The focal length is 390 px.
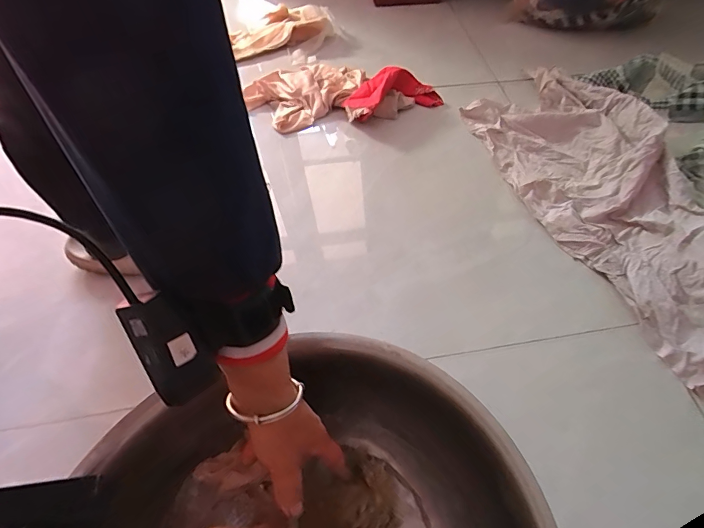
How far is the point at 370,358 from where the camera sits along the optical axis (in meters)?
0.38

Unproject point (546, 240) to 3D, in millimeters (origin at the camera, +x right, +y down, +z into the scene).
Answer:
(295, -35, 568)

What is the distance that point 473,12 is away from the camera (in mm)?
1021

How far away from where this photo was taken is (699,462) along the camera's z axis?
0.39 m

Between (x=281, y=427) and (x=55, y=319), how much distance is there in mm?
421

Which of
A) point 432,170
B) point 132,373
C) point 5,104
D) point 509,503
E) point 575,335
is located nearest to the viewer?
point 509,503

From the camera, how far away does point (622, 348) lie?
0.47 m

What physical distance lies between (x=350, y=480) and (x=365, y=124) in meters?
0.61

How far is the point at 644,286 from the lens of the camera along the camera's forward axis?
49.8 centimetres

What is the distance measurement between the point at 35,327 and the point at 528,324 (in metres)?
0.64

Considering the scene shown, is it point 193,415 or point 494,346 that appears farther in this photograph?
point 494,346

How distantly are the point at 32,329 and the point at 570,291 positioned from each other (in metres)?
0.71

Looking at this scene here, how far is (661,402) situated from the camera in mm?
421

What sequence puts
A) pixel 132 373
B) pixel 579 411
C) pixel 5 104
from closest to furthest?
pixel 5 104 → pixel 579 411 → pixel 132 373

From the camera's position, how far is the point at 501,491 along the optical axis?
315mm

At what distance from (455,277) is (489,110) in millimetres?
399

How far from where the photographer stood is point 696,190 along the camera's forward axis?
0.57 metres

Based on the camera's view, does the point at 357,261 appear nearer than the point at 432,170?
Yes

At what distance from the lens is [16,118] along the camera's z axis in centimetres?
38.5

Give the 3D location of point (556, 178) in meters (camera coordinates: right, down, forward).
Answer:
(0.349, -0.146, 0.637)

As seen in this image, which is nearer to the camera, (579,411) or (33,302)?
(579,411)

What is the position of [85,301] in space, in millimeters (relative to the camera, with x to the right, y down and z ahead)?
(-359, 52, 584)

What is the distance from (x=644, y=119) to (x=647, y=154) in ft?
0.31
